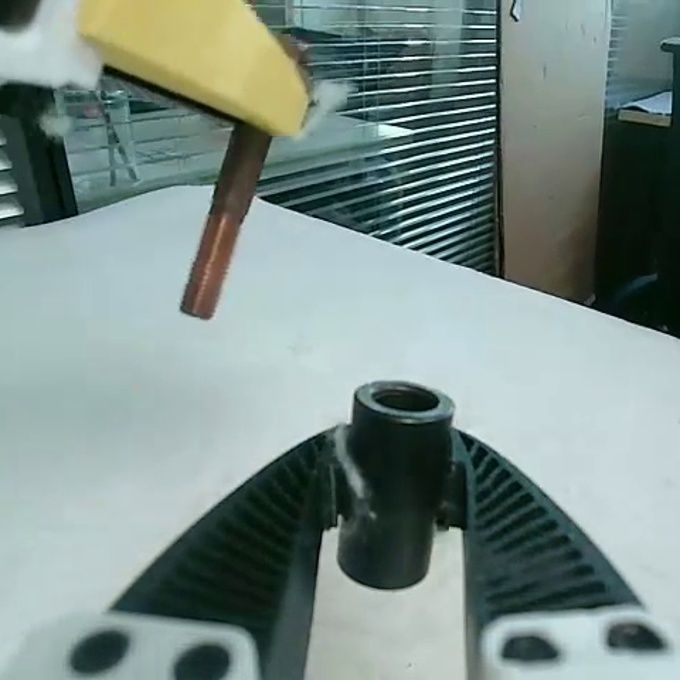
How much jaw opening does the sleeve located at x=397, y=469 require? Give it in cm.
About 2.0cm

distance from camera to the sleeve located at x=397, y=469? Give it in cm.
About 12.1cm

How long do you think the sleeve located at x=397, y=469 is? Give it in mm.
About 42mm

